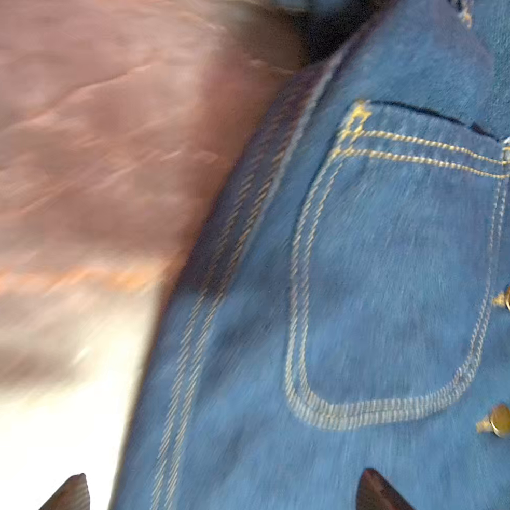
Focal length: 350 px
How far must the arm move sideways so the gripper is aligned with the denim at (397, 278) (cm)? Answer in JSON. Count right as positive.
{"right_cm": 7.3}
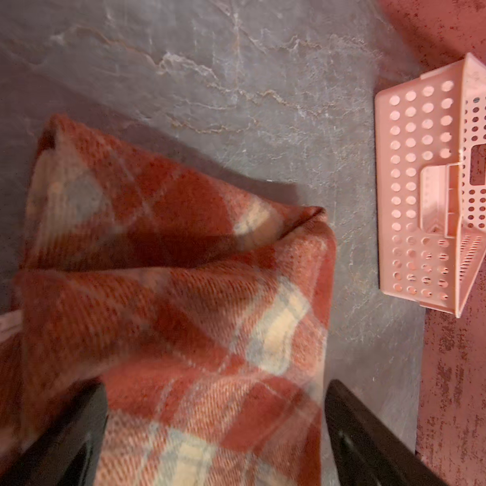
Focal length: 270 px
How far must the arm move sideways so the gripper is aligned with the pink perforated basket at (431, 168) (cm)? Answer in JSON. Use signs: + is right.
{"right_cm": 23.2}
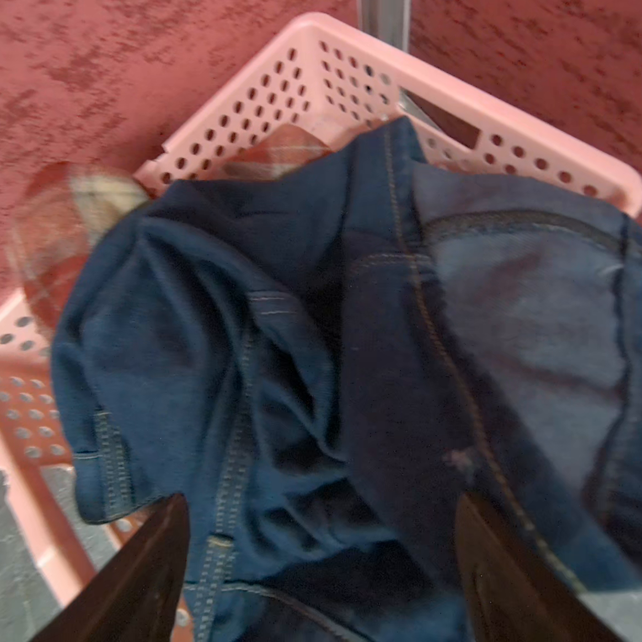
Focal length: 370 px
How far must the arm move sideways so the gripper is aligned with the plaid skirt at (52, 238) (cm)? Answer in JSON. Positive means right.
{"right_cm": -14.7}
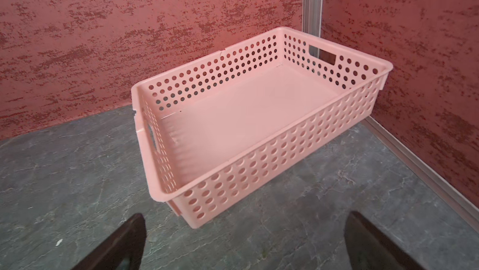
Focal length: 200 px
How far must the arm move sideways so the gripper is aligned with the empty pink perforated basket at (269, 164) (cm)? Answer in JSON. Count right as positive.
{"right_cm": 3.6}
